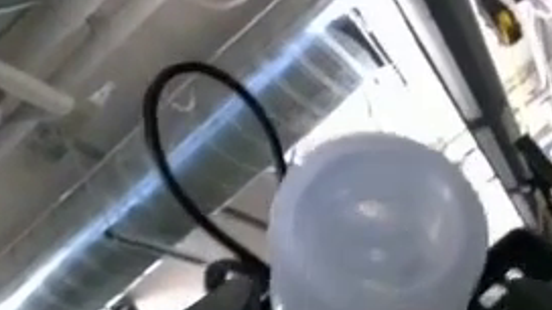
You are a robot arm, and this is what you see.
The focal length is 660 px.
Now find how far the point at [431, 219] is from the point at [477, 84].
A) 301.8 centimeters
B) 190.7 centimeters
B
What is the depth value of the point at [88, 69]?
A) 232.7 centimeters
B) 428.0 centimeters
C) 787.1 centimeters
A
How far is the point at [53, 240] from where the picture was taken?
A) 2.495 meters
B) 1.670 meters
A
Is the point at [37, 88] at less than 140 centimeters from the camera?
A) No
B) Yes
A
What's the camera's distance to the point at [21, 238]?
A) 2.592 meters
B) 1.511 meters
A
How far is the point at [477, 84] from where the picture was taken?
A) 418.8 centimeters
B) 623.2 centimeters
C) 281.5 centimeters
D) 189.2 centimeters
D
